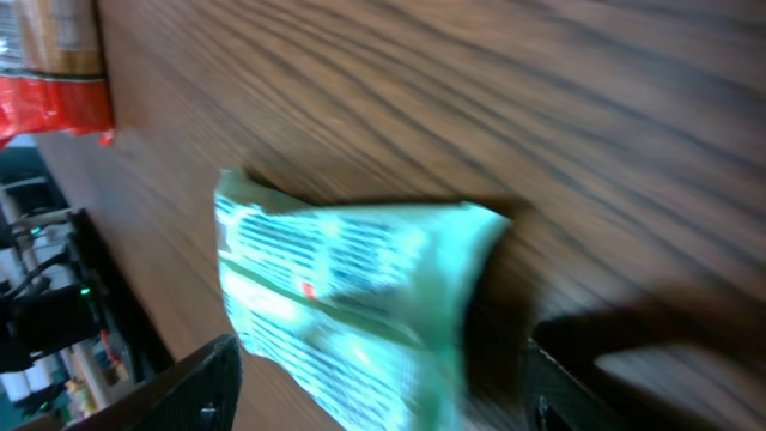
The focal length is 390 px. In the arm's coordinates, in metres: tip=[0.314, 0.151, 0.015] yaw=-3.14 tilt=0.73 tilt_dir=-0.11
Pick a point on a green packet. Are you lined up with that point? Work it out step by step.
Green packet: pixel (350, 277)
Going straight down, the gripper lands at: (386, 350)
Offset right in the image ≈ -0.014 m
Offset up in the image ≈ 0.014 m
Image right, in the arm's axes = (cos(yaw), sin(yaw)) = (cos(-3.14), sin(-3.14)) = (-1.000, -0.002)
Image up, in the arm's axes = (-sin(yaw), cos(yaw)) = (0.002, -1.000)
Move = offset right · image right + offset up · image up = -0.014 · (-1.000, -0.002) + 0.014 · (0.002, -1.000) = (0.014, -0.014) m
Target = tip + move = (0.314, 0.151) + (0.014, -0.014) = (0.328, 0.137) m
Length of the move = √(0.014² + (-0.014)²) = 0.01980 m
Lined up (within 0.02 m)? 0.01980 < 0.02, so yes
